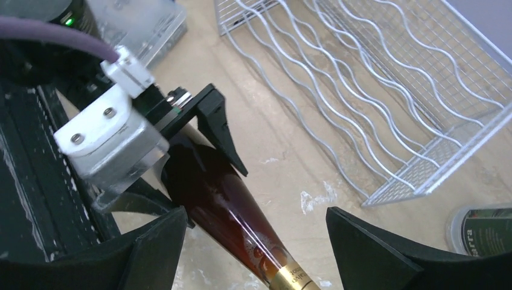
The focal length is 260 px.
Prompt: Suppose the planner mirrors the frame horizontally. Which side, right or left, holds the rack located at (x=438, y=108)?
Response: left

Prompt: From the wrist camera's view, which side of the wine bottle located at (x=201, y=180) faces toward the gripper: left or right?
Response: right

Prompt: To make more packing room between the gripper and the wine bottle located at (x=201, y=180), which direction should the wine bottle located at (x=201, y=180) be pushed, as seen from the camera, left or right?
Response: left

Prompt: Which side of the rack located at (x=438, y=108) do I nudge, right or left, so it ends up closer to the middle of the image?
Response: right

